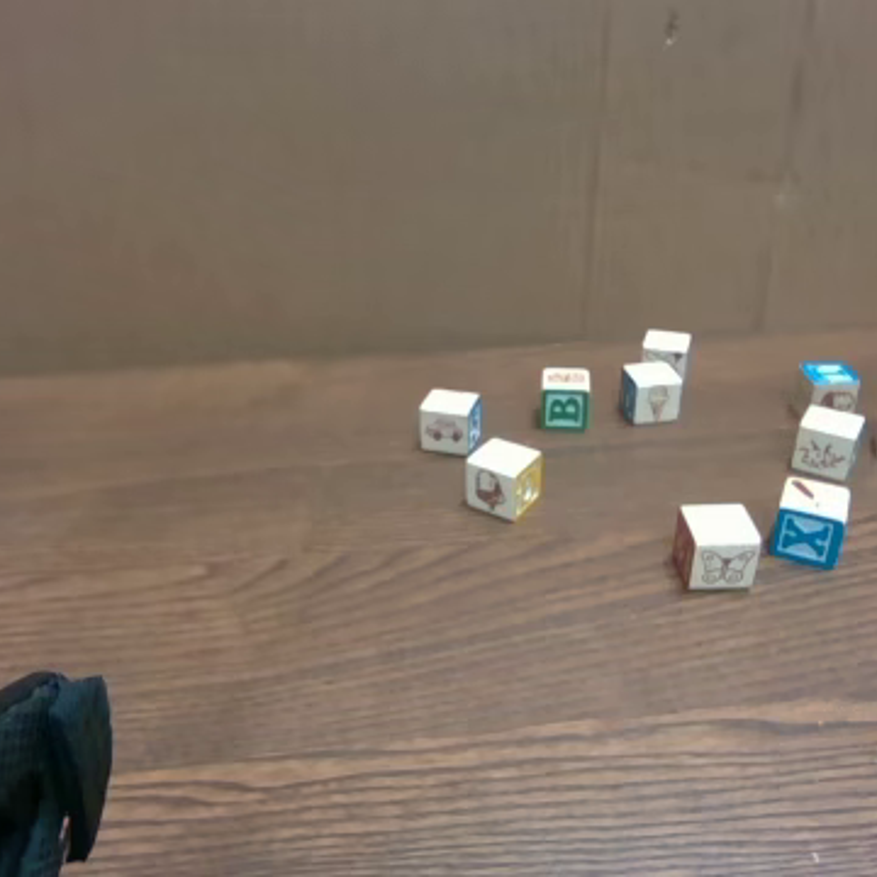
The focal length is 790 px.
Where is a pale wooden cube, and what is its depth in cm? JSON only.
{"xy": [714, 534], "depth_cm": 35.6}
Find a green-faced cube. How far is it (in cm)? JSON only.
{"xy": [568, 381], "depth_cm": 49.7}
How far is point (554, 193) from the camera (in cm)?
57.2
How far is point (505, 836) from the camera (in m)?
0.26
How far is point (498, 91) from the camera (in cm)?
53.4
